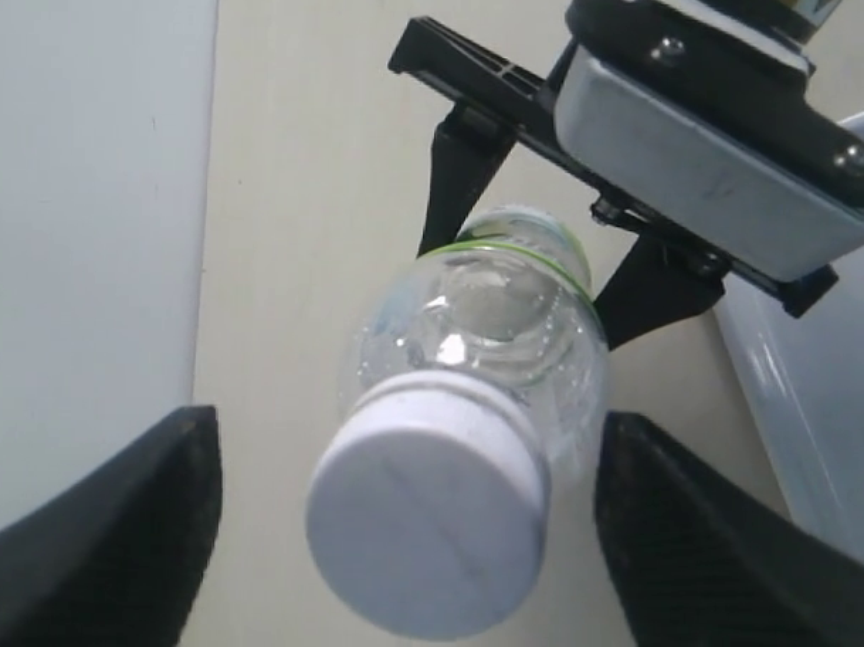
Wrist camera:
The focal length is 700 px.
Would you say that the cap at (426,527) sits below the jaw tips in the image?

Yes.

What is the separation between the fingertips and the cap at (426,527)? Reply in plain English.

Right now, the cap at (426,527) is 19 mm from the gripper tips.

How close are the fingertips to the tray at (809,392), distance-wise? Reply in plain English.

Measured at the fingertips, my distance to the tray at (809,392) is 216 mm.

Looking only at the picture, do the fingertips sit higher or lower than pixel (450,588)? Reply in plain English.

In the picture, the fingertips appear higher than pixel (450,588).

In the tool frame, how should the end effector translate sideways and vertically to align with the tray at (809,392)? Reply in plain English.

The in-plane displacement from the gripper axis to the tray at (809,392) amounts to 153 mm right and 66 mm down.

